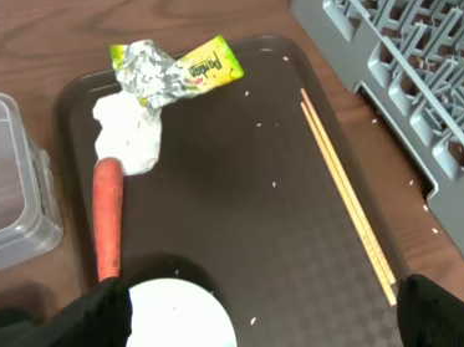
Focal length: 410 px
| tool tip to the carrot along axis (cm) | 27 |
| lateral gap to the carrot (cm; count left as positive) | 15 |
